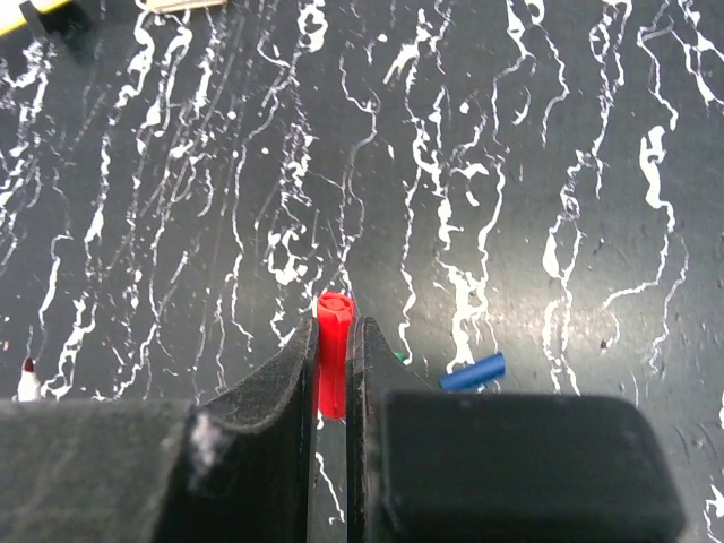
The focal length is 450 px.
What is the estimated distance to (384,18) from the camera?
13.52 inches

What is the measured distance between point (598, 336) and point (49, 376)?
16.57 inches

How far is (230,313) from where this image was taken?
33.4cm

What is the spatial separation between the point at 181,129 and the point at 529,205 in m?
0.289

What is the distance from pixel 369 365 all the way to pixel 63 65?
50.0 cm

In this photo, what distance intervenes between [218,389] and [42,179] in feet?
0.902

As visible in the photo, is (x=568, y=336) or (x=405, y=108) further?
(x=405, y=108)

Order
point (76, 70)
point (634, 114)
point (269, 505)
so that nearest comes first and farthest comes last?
point (269, 505)
point (634, 114)
point (76, 70)

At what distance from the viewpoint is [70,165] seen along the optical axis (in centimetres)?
40.5

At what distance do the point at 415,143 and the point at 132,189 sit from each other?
0.803ft

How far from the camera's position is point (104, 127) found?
40.3cm

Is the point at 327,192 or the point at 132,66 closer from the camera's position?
the point at 327,192

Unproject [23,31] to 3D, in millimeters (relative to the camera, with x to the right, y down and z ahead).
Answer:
(-351, -253, 456)

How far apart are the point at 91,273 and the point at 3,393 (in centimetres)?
12.9

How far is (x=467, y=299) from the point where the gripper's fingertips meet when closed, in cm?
15.9

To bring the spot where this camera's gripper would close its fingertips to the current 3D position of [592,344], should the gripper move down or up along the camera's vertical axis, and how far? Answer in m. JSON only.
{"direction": "down", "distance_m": 0.024}

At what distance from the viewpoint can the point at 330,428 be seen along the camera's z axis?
0.298 metres

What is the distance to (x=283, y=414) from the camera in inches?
2.61

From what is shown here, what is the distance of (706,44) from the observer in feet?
0.909

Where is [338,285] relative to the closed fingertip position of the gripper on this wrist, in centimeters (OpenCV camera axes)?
(-0.9, -1.0, 16.5)

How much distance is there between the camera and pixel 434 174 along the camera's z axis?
0.310m

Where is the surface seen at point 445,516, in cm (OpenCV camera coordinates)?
(0.6, 1.6, 3.0)

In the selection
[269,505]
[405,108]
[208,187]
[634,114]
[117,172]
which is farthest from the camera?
[117,172]

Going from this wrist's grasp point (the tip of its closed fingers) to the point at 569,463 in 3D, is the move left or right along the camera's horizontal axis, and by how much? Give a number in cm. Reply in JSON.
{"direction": "right", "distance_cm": 2.3}

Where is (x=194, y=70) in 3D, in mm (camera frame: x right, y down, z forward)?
(-148, -179, 386)

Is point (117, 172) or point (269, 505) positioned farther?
point (117, 172)

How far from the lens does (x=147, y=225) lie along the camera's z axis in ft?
1.212
